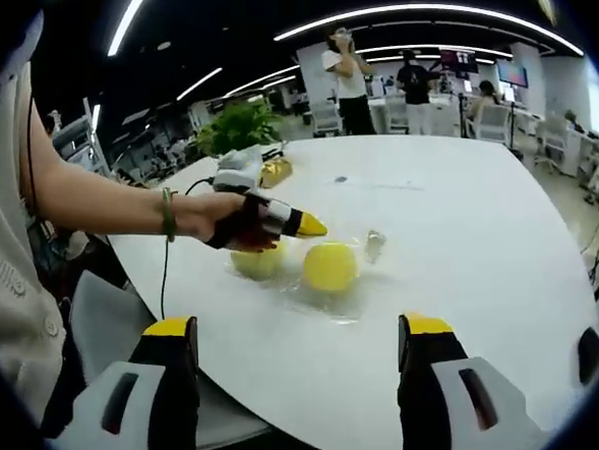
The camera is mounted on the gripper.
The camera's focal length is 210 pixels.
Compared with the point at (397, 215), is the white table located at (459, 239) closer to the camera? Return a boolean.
True
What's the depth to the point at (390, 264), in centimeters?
32.9
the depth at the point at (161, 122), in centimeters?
439.4
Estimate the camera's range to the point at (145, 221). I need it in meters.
0.222
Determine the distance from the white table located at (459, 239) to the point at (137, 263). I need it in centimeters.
85.7
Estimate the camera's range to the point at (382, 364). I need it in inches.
7.9
